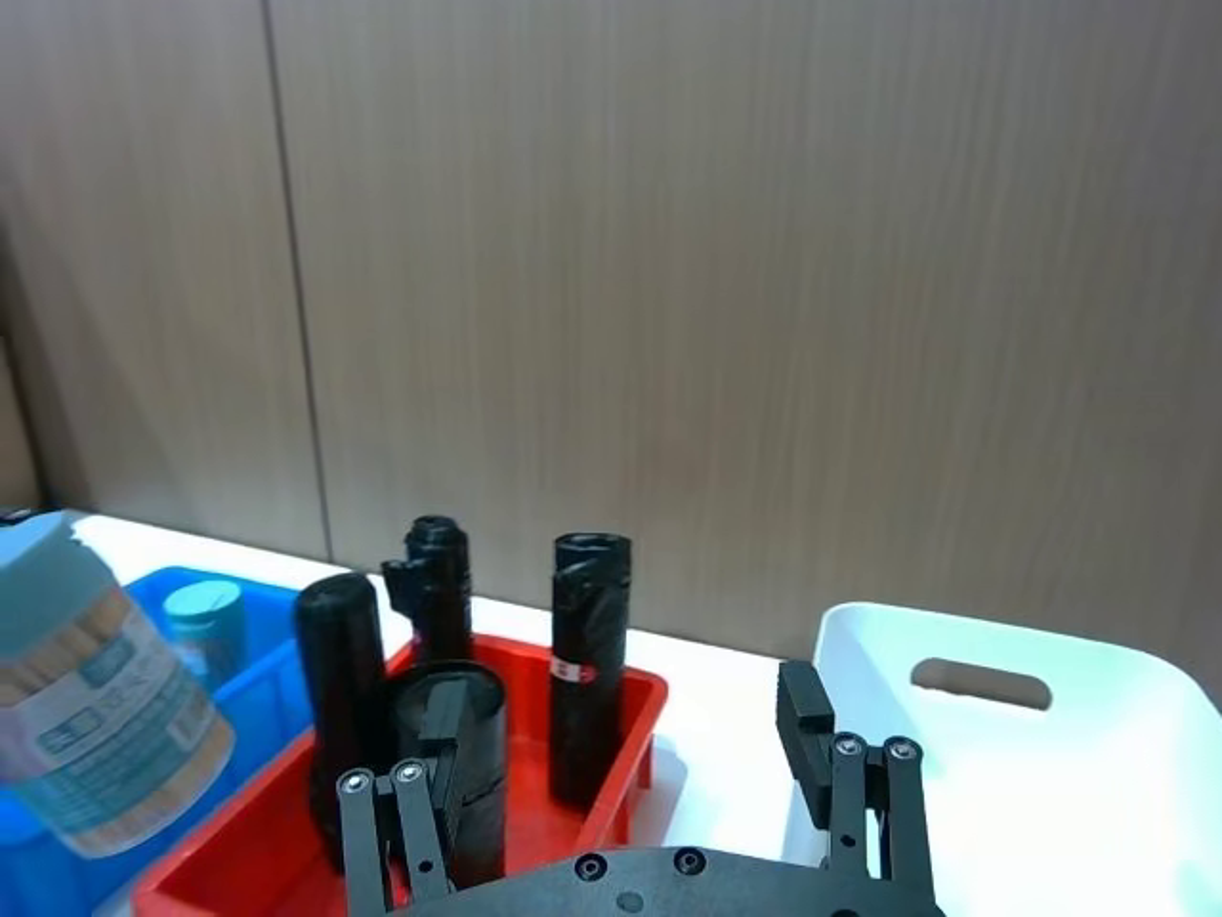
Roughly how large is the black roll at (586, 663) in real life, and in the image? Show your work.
True span ~ 16.3 cm
Opposite edges: (579, 805), (594, 534)
Span in the image = sqrt((594 - 579)**2 + (805 - 534)**2) = 271 px
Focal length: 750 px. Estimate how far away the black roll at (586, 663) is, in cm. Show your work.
Distance = focal length * true span / span in the image = 750 * 16.3 / 271 = 45.1 cm
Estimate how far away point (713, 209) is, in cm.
53.0
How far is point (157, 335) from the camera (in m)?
0.75
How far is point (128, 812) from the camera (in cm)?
19.0
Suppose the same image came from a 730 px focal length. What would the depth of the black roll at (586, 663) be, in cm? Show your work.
Distance = focal length * true span / span in the image = 730 * 16.3 / 271 = 43.9 cm
